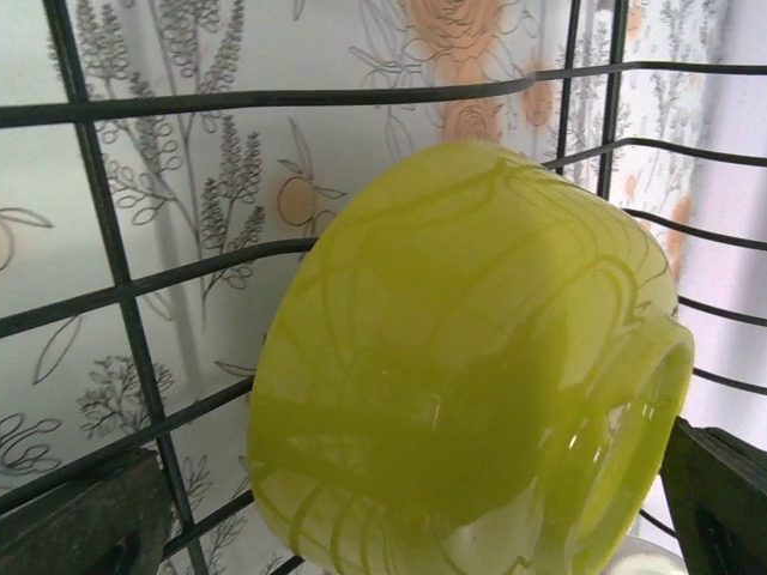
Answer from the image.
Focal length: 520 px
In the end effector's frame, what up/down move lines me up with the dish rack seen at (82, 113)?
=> 6.2 centimeters up
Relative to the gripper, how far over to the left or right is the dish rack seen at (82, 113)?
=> 5.7 centimeters to the left
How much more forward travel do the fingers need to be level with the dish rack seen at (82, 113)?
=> About 1.8 centimeters
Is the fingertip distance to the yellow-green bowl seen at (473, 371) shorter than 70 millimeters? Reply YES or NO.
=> YES
